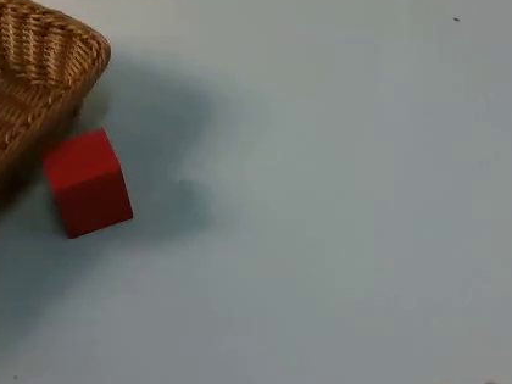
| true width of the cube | 47 mm |
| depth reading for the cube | 494 mm |
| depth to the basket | 594 mm |
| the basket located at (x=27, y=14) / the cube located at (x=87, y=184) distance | 185 mm |
